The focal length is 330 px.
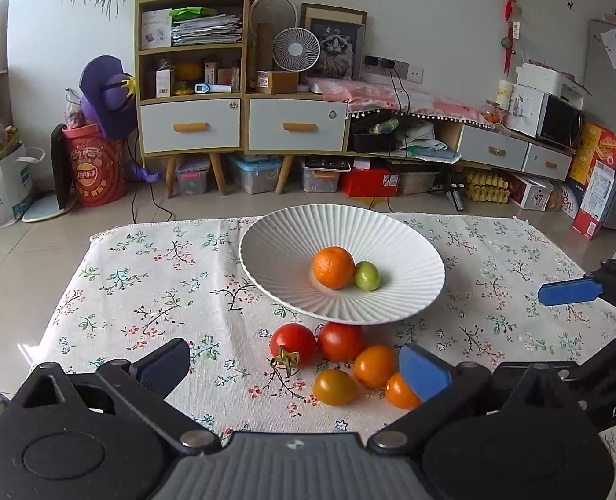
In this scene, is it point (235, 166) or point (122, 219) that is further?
point (235, 166)

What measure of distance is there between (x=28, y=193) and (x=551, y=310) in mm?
1753

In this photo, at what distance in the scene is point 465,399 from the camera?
7.1 centimetres

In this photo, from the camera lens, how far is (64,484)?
31 mm

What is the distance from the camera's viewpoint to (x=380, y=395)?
23.7 cm

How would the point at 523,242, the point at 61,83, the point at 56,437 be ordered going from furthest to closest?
1. the point at 61,83
2. the point at 523,242
3. the point at 56,437

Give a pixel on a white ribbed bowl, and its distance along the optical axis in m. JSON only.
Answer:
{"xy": [287, 240], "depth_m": 0.367}

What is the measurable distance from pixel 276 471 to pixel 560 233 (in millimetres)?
1949

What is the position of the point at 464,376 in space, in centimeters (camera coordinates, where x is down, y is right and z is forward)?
(3.8, 4.9, 8.8)

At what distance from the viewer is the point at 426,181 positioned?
4.614ft

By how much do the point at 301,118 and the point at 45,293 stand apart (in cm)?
102.5

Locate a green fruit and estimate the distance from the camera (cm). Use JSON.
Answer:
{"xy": [366, 275], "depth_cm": 31.9}

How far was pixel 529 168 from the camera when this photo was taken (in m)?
1.42

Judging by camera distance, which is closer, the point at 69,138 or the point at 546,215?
the point at 69,138

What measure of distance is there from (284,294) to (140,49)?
1.08 metres

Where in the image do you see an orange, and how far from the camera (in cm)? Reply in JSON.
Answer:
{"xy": [334, 266], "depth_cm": 31.4}

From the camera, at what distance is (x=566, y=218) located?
1574 millimetres

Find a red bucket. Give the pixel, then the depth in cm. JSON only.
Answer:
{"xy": [93, 164], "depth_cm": 104.0}

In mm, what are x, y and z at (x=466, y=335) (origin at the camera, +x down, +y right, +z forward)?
(85, 162, 298)

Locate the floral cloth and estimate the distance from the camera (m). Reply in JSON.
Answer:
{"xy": [150, 293], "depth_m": 0.309}

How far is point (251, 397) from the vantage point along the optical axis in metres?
0.23

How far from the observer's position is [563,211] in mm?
1631
